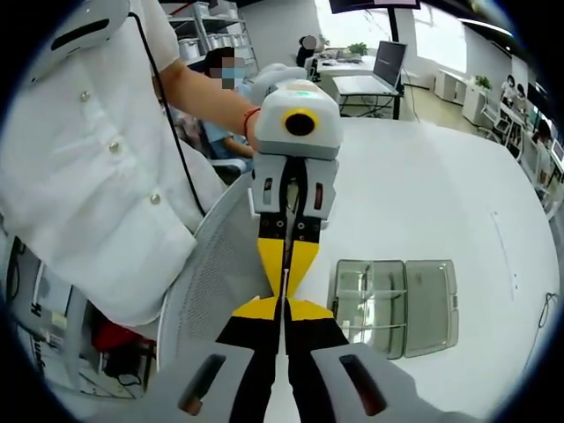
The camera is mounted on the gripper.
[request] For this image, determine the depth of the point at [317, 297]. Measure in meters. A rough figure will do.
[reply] 0.29 meters
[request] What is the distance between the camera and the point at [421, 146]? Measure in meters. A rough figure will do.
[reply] 0.47 meters
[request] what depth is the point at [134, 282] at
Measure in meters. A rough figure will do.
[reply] 0.15 meters
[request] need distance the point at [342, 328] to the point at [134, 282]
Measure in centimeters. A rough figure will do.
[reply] 30 centimeters
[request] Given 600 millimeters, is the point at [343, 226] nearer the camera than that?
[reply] yes
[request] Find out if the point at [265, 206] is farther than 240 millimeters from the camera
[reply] no
